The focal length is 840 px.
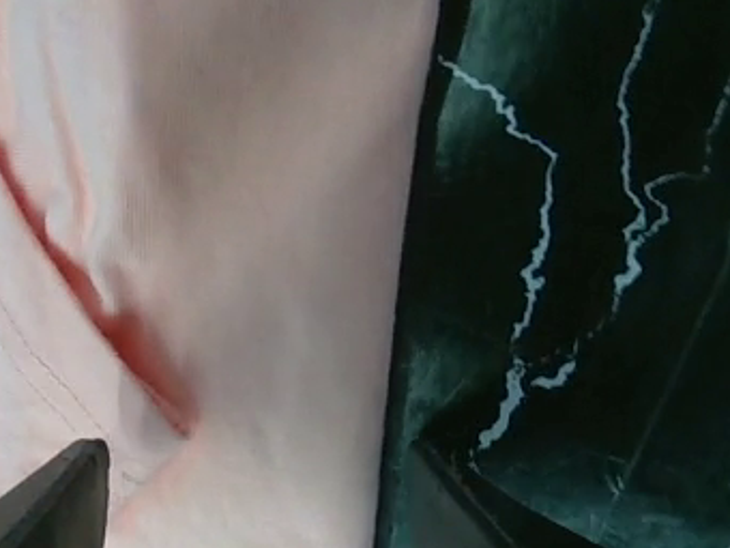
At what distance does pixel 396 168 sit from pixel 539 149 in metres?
0.02

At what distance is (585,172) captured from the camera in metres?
0.12

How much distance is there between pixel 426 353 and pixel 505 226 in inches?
1.04

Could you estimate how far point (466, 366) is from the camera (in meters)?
0.14

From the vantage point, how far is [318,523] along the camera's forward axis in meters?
0.16

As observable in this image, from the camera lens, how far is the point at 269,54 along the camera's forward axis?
0.13 m

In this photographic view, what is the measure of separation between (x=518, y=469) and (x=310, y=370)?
0.04m

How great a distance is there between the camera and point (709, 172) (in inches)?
4.47

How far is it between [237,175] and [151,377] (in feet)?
0.16

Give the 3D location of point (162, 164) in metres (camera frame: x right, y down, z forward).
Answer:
(-0.035, -0.019, 0.143)

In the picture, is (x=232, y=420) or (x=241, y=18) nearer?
(x=241, y=18)

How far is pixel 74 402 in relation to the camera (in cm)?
17.3

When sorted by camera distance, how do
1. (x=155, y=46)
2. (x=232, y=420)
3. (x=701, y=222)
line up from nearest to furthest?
(x=701, y=222), (x=155, y=46), (x=232, y=420)

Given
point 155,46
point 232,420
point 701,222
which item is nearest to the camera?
point 701,222

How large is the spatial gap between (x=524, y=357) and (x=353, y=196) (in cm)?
3.7

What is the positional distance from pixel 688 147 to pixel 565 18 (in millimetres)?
23

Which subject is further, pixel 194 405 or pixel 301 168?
pixel 194 405

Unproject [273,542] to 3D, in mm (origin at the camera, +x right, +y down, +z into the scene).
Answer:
(-19, 55, 168)

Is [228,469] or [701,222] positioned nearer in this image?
[701,222]

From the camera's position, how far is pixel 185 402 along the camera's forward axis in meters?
0.16

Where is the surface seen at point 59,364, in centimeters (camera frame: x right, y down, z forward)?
(-6.5, 1.9, 17.1)

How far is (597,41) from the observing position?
0.11m

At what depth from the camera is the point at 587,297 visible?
126 mm
